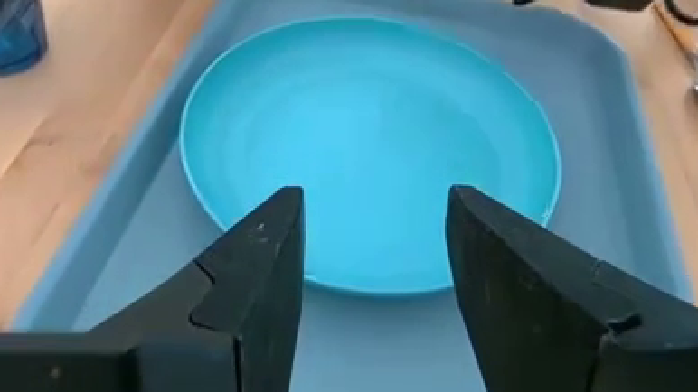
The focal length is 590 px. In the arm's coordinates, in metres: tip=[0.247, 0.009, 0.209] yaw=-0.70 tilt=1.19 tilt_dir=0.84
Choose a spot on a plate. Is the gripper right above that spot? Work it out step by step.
Plate: at (371, 152)
Spot straight below the gripper: below the image
Gap right in the image ≈ 0.040 m
Gap up in the image ≈ 0.218 m
Image right, in the arm's axes = (cos(yaw), sin(yaw)) = (cos(-0.70), sin(-0.70)) = (0.765, -0.644)
Image up, in the arm's axes = (-sin(yaw), cos(yaw)) = (0.644, 0.765)
Move = gap right · image right + gap up · image up = 0.040 · (0.765, -0.644) + 0.218 · (0.644, 0.765) = (0.171, 0.141) m
New position = tip + move = (0.247, 0.009) + (0.171, 0.141) = (0.418, 0.150) m
Length of the move = √(0.171² + 0.141²) = 0.222 m
Lined up (within 0.02 m)? 0.222 ≥ 0.02, so no
